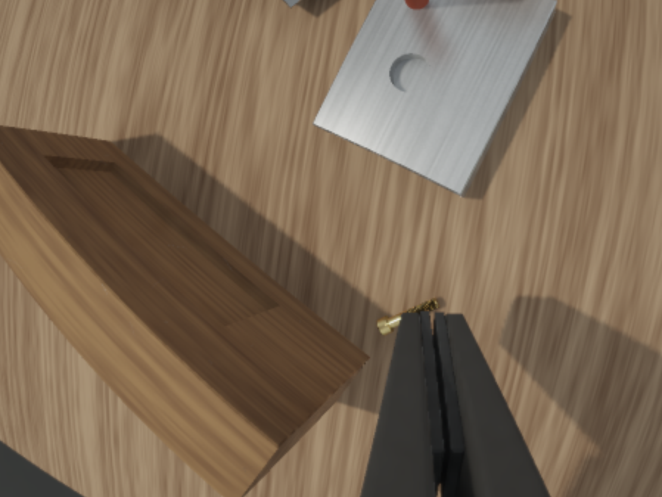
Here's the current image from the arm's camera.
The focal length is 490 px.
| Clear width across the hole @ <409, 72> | 1.3 cm |
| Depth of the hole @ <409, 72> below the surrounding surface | 0.5 cm |
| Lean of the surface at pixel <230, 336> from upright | 0° |
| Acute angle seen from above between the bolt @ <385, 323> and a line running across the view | 27° |
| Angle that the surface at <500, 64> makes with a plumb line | 90° |
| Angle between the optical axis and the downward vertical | 20° |
